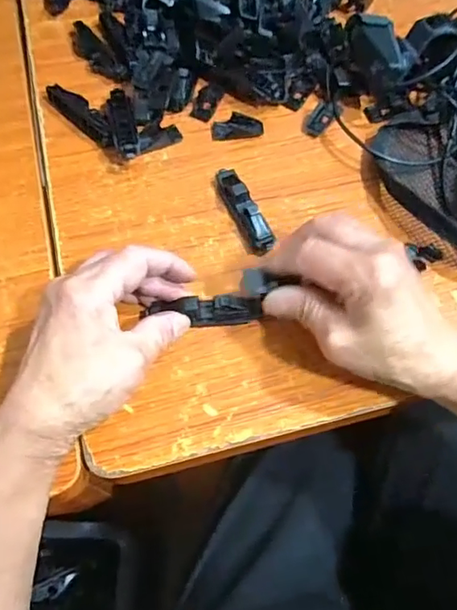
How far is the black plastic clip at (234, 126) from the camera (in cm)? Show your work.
Edges: (211, 128), (263, 124)
Physical size ~ 4.3 cm
Size in the image = sqrt((263 - 211)**2 + (128 - 124)**2) = 52 px
Focal length ~ 530 px
Depth = focal length * physical size / size in the image = 530 * 4.3 / 52 = 43.8 cm
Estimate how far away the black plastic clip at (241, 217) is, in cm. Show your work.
Edges: (221, 169), (267, 251)
Physical size ~ 7.2 cm
Size in the image = sqrt((267 - 221)**2 + (251 - 169)**2) = 94 px
Depth = focal length * physical size / size in the image = 530 * 7.2 / 94 = 40.6 cm
